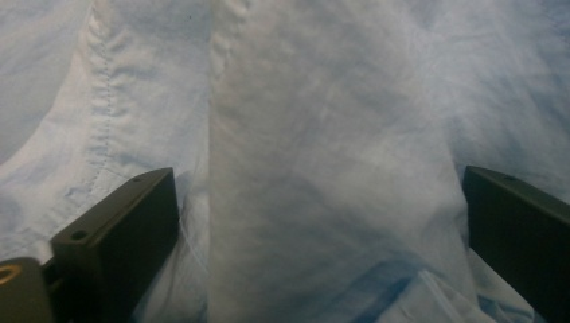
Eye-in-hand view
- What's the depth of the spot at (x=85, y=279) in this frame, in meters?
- 0.058 m
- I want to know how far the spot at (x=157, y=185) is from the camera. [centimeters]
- 8.0 cm
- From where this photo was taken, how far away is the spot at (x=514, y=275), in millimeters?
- 69 mm
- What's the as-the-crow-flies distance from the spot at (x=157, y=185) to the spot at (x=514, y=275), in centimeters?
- 9.3 cm
